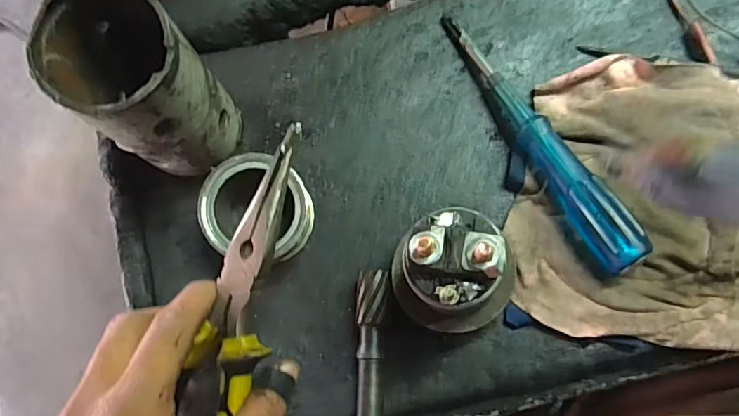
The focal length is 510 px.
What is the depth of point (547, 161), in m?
0.290
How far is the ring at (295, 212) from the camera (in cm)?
31.6
